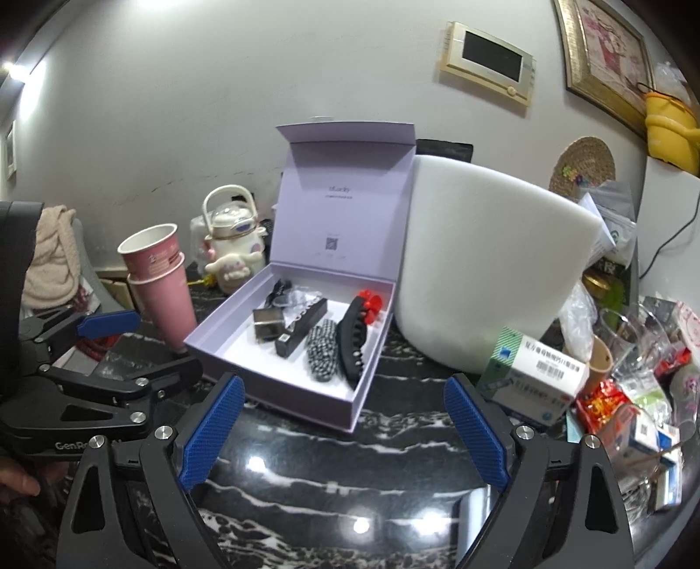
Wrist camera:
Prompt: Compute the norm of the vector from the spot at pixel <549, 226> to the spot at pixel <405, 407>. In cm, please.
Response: As the crow flies, the spot at pixel <549, 226> to the spot at pixel <405, 407> is 24.5cm.

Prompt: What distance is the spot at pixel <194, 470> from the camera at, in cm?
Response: Seen from the camera, the spot at pixel <194, 470> lies at a depth of 6.2cm.

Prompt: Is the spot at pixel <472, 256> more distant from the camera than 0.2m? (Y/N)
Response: Y

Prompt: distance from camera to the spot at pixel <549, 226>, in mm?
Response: The z-distance from the camera to the spot at pixel <549, 226> is 185mm.

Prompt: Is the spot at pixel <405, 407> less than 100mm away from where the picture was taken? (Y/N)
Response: N

